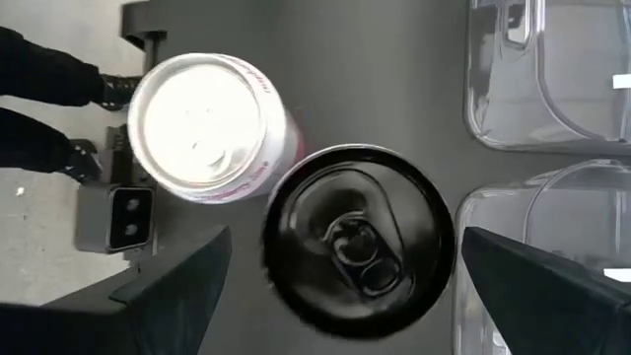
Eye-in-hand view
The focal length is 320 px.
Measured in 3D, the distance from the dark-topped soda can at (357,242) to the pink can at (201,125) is 0.083 m.
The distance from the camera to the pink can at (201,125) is 0.135 m.
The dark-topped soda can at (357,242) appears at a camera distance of 0.100 m.
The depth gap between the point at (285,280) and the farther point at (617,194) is 0.128 m.
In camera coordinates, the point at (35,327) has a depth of 0.041 m.
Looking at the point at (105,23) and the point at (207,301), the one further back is the point at (105,23).
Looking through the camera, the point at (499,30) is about 0.242 m away.
